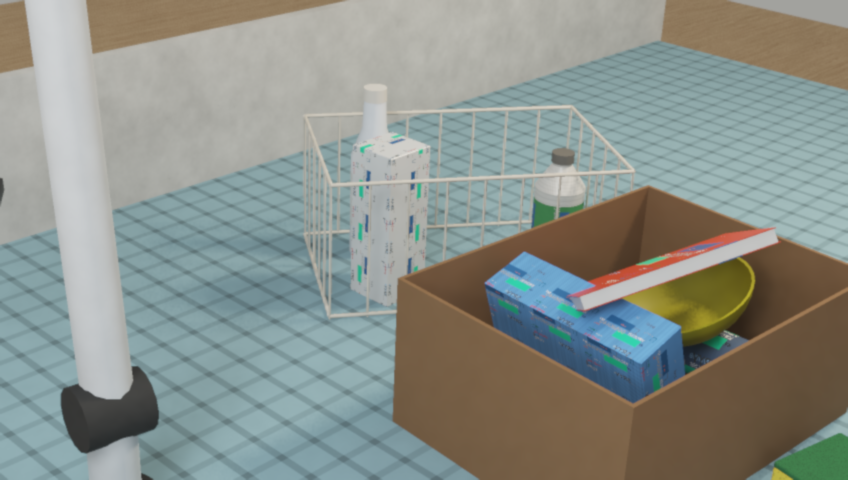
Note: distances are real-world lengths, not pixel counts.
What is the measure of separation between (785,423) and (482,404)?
0.32 m

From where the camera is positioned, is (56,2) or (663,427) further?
(663,427)

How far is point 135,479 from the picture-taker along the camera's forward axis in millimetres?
1087

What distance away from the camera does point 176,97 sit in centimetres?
176.5

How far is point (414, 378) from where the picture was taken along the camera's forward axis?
124.1 centimetres

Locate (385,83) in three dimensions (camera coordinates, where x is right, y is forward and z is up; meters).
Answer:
(-0.065, 2.078, 0.266)

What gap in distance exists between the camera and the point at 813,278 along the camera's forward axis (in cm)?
132.3

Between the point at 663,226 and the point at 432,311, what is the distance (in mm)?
397

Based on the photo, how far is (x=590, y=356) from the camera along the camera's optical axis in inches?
46.81

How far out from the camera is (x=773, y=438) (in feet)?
4.05

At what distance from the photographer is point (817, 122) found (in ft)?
7.28

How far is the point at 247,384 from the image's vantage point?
1344 millimetres

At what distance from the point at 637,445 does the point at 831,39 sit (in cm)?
485.8

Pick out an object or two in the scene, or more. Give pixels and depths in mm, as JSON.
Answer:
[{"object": "box", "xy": [388, 213], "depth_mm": 1464}]

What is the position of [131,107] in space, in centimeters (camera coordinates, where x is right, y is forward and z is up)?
(-41.0, 171.3, 18.6)

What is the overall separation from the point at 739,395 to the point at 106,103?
38.03 inches

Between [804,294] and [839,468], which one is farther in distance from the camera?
[804,294]

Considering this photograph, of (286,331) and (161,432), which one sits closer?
(161,432)
